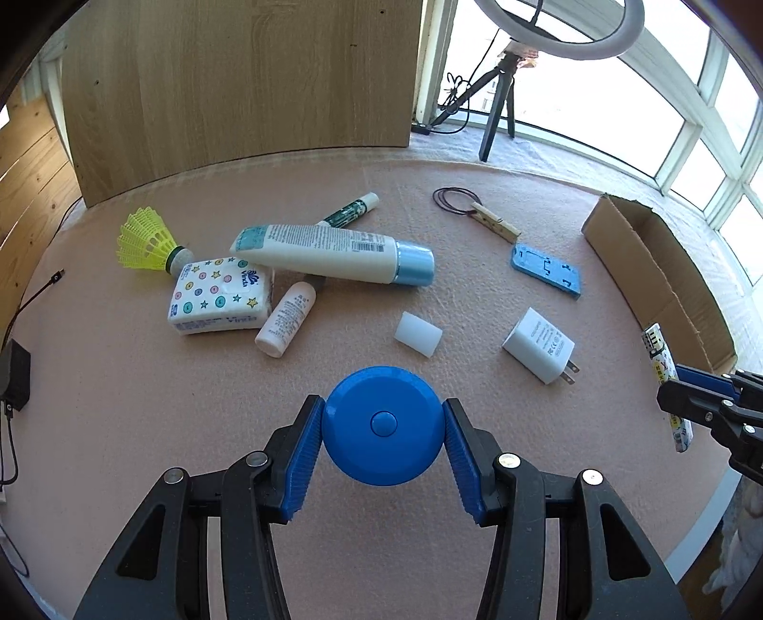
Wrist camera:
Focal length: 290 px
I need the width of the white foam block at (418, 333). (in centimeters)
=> 2.0 cm.
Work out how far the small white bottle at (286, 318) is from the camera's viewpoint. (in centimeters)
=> 17.8 cm.
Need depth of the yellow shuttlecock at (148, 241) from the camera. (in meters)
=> 0.180 m.
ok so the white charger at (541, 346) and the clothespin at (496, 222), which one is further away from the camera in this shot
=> The clothespin.
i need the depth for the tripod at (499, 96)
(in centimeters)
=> 31.2 cm.
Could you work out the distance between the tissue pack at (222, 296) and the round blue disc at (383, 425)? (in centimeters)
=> 13.5 cm.
